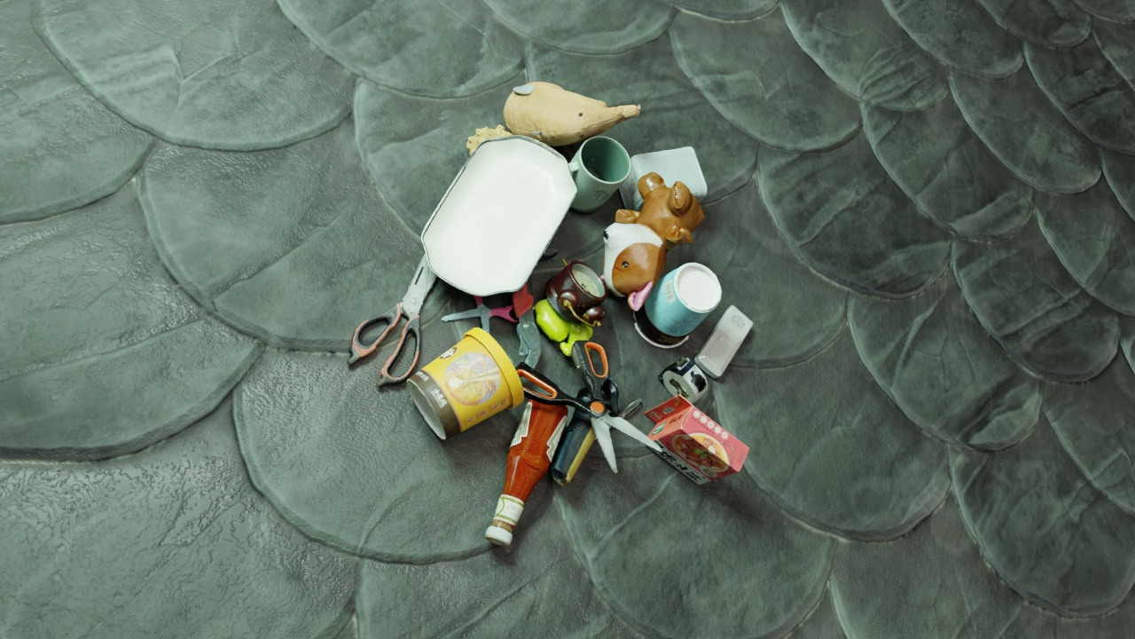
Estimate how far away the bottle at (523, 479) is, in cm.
108.0
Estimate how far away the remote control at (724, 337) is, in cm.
129.1
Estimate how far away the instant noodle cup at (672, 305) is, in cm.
122.7
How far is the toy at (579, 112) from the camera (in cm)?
124.1
